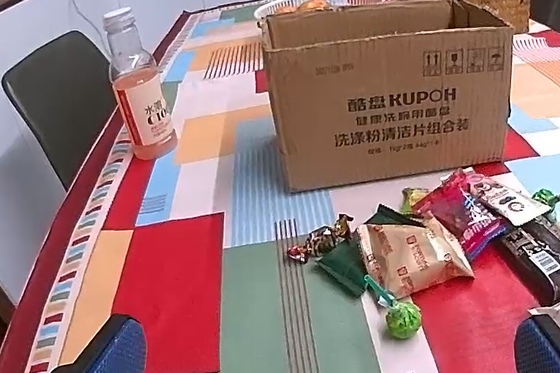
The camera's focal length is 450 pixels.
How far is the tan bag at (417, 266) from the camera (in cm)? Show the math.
Real size ≈ 5.1 cm
Endpoints: (405, 225), (425, 289)
Apparent size = √((425 - 405)² + (289 - 225)²) = 67 px
Distance from the camera = focal length · real size / apparent size = 450 · 5.1 / 67 = 34.3 cm
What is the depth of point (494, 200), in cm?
37.2
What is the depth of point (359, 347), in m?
0.302
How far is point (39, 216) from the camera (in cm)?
113.1
